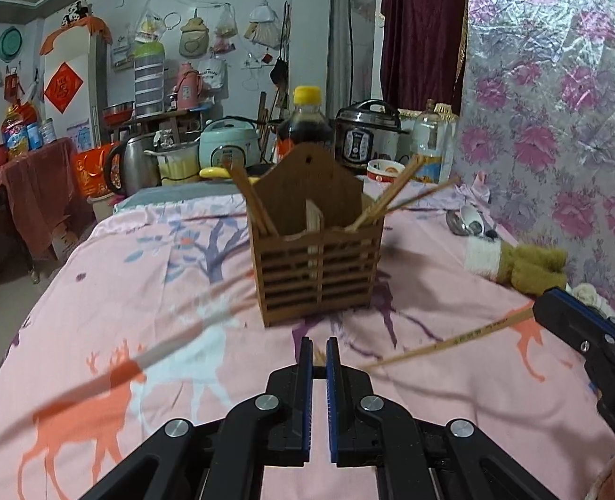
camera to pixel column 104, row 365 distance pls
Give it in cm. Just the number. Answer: 25.7
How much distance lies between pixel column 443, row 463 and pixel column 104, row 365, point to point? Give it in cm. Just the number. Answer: 35.0
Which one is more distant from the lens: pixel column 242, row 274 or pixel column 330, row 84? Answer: pixel column 330, row 84
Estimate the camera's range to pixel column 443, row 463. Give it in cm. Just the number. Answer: 5.5
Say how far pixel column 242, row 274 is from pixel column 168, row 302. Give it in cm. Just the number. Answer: 11.7
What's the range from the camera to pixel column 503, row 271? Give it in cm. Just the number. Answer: 37.9
